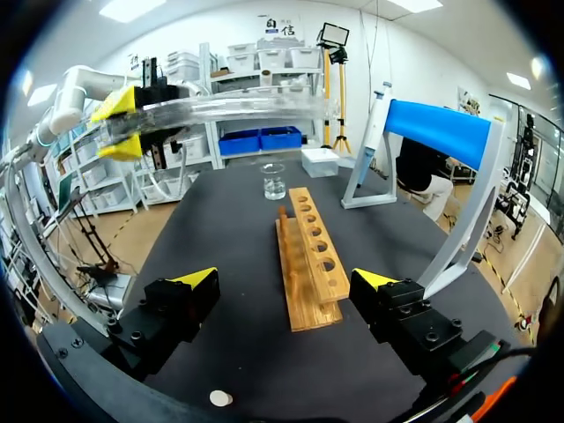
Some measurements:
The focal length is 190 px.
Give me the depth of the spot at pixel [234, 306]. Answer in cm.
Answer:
Approximately 24.1 centimetres.
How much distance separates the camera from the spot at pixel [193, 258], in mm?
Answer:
Approximately 327 millimetres.
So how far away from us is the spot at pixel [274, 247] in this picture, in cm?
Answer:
Approximately 34.9 centimetres.
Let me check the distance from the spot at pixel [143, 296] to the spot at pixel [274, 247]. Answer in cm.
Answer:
Approximately 28.0 centimetres.
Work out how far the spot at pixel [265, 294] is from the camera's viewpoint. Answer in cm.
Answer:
Approximately 25.9 centimetres.
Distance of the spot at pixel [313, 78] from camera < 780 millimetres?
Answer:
No.
